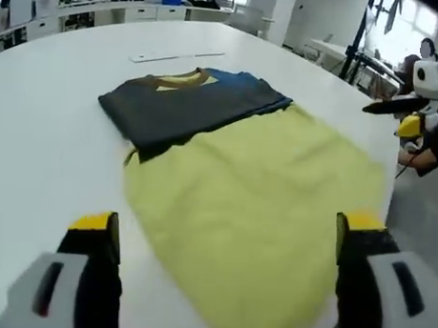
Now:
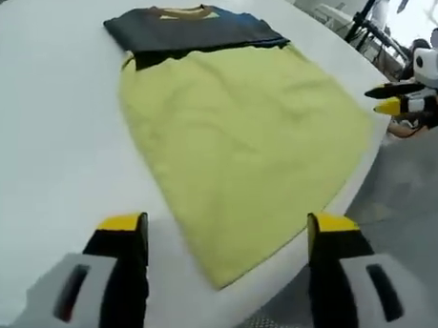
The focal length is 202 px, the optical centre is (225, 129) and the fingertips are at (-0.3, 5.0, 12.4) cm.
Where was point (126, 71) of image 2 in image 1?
[129, 168]
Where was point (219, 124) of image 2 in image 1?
[235, 219]
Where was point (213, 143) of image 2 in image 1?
[231, 242]
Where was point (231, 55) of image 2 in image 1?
[236, 130]
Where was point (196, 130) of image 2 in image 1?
[212, 230]
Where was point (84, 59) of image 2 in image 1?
[82, 146]
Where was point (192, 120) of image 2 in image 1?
[207, 220]
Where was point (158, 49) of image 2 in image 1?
[161, 137]
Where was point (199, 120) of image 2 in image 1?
[214, 219]
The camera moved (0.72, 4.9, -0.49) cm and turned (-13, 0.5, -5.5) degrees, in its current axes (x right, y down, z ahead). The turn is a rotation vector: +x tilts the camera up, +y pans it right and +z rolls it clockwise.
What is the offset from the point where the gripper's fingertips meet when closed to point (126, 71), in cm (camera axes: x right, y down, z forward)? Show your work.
In image 1: (129, 168)
Lens distortion: too large to triangulate
Depth by eye ~ 19.9 cm
Right of the camera ~ -11.1 cm
Down from the camera ~ -6.4 cm
Offset = (right, down, depth) - fingertips = (-11.1, -6.4, 19.9) - (-0.3, 5.0, 12.4) = (-10.8, -11.4, 7.5) cm
Is that point where the fingertips would close? no
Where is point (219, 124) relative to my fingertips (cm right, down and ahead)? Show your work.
In image 1: (235, 219)
Lens distortion: too large to triangulate
Depth by eye ~ 19.8 cm
Right of the camera = (x - centre x) * depth / focal length = (219 - 225) * 19.8 / 202 = -0.6 cm
Down from the camera = (y - centre y) * depth / focal length = (124 - 129) * 19.8 / 202 = -0.5 cm
Offset = (right, down, depth) - fingertips = (-0.6, -0.5, 19.8) - (-0.3, 5.0, 12.4) = (-0.3, -5.5, 7.4) cm
Is that point where the fingertips would close? no
